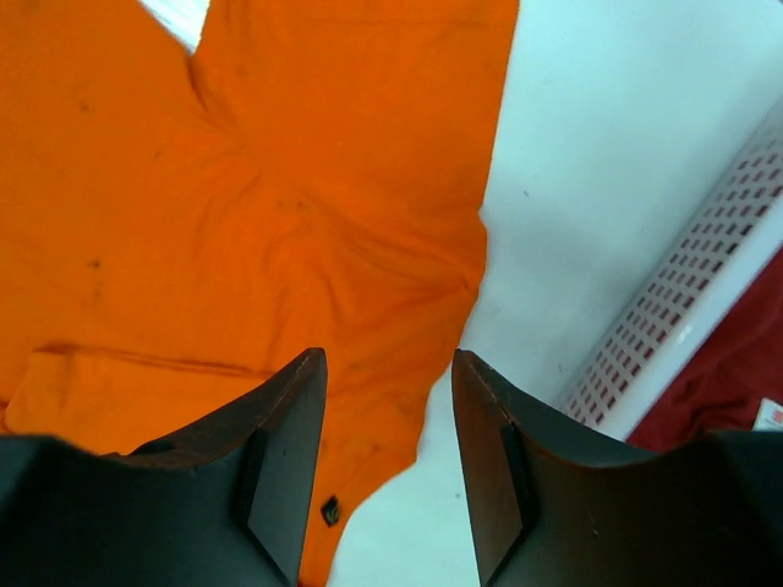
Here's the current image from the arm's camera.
Which side of the white lattice basket at (732, 237) would you tap to send it toward the middle of the picture, right or left? right
If you cut the photo in half but wanted to keep the small white tag at (771, 412), which half would you keep, right or left? right
If the small white tag at (771, 412) were pushed to the right in the image, would it end up nearer the photo's centre? no
